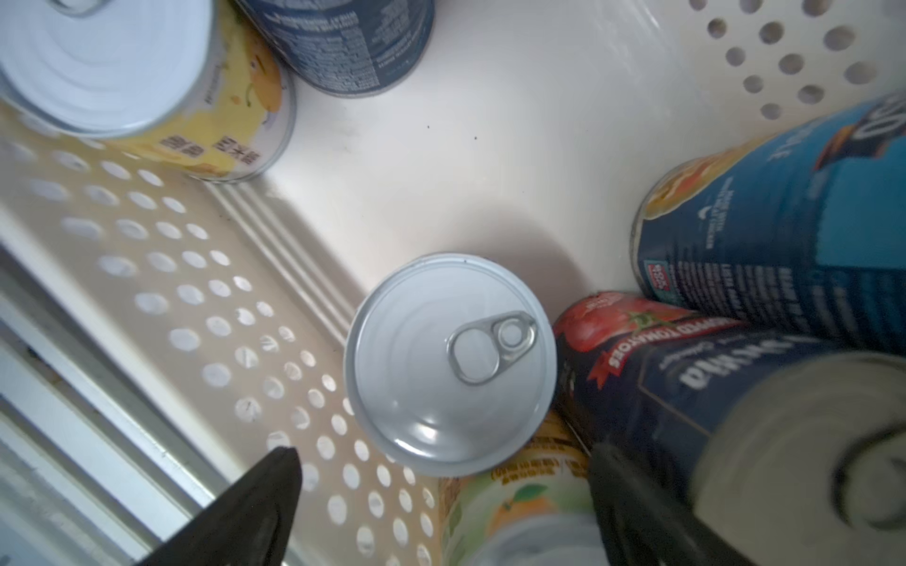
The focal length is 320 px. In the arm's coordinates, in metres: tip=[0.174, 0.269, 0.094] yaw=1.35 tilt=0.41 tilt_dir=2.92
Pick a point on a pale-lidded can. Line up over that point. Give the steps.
Pale-lidded can: at (517, 513)
Where the gripper would land: (448, 429)
Gap right in the image: about 0.022 m
Gap up in the image: about -0.014 m
Image right, in the arm's axes = (cos(yaw), sin(yaw)) = (cos(1.35), sin(1.35)) = (0.219, 0.976)
Image up, in the arm's axes = (-sin(yaw), cos(yaw)) = (-0.976, 0.219)
Move = gap right * image right + gap up * image up = 0.022 * (0.219, 0.976) + (-0.014) * (-0.976, 0.219) = (0.018, 0.018) m
Goal = tip + move = (0.174, 0.269) + (0.018, 0.018) = (0.192, 0.287) m
Length of the move = sqrt(0.018^2 + 0.018^2) = 0.025 m
Already lined up (within 0.02 m)? 0.025 >= 0.02, so no
